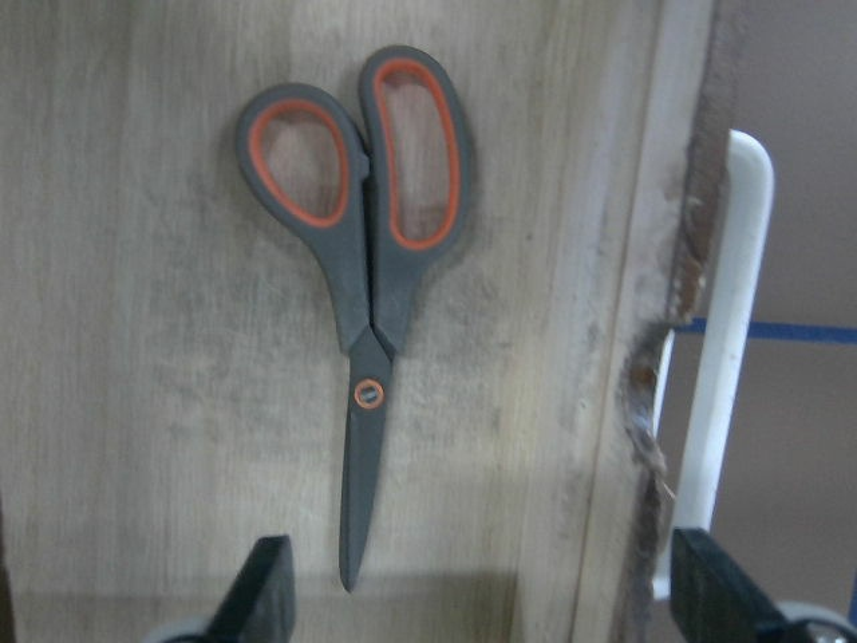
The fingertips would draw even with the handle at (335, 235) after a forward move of 3.8 centimeters.
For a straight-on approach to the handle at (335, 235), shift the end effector 4.2 centimeters left and 8.1 centimeters up.
